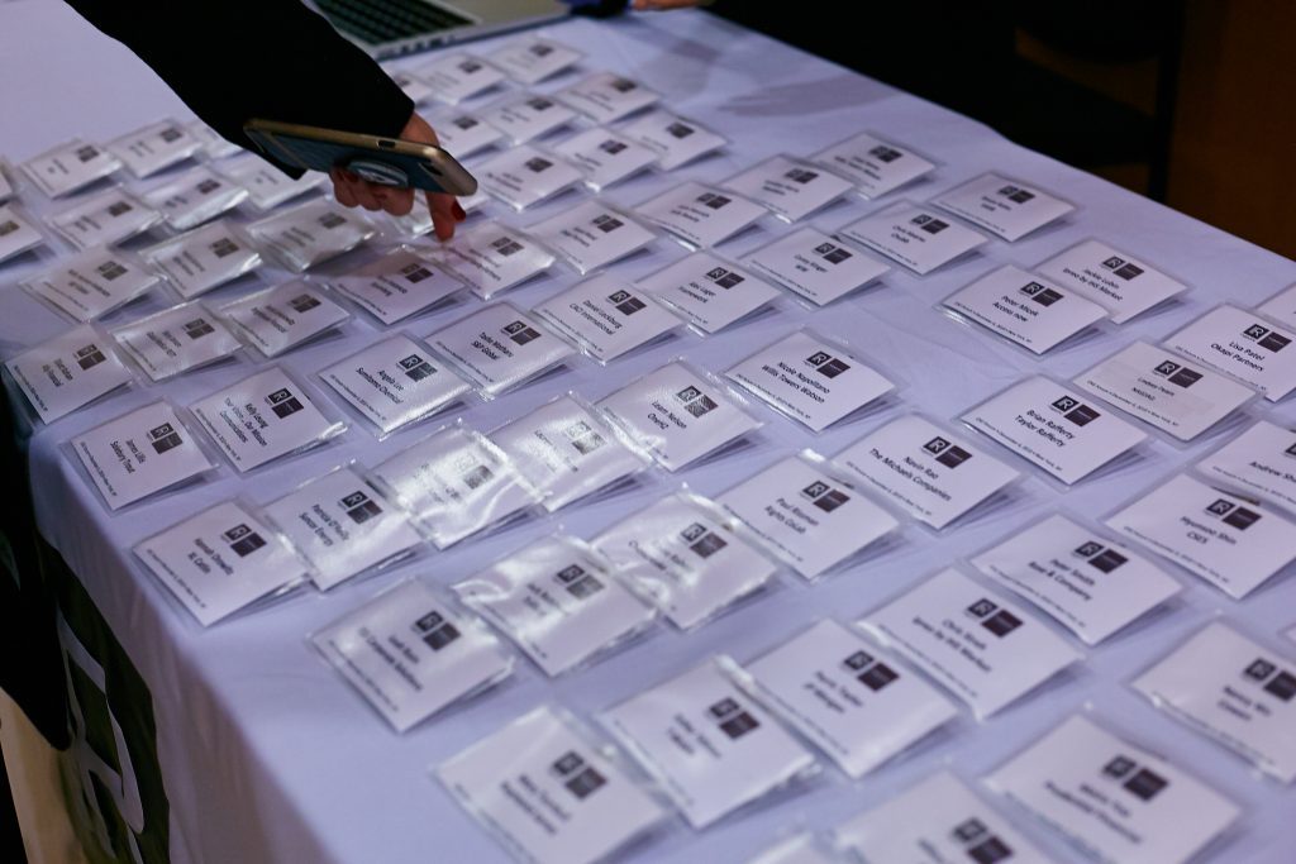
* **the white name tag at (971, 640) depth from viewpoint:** 97.5 centimetres
